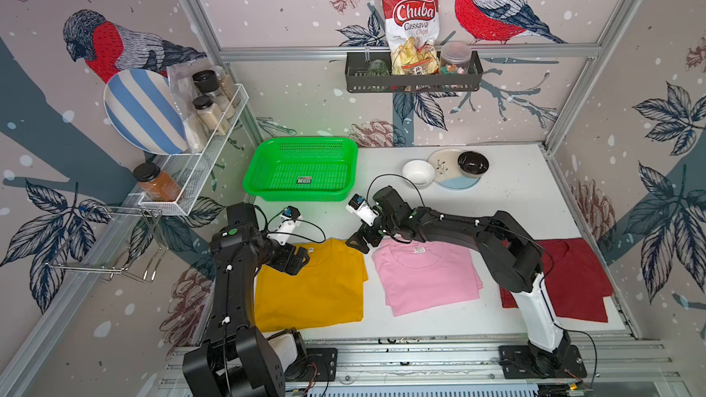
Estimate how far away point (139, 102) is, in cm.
67.3
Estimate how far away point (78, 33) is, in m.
0.561
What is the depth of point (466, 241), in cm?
60.1
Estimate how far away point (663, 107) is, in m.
0.751
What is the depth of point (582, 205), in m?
1.085
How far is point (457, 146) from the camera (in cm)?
126.6
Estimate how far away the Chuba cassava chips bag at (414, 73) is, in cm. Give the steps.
Edges: (391, 75), (438, 71)
True span ≈ 14.6 cm
Span in the image = √((438 − 391)² + (75 − 71)²) = 47 px
Focal length ≈ 300 px
Depth = focal length × true span / span in the image = 300 × 14.6 / 47 = 93.2 cm
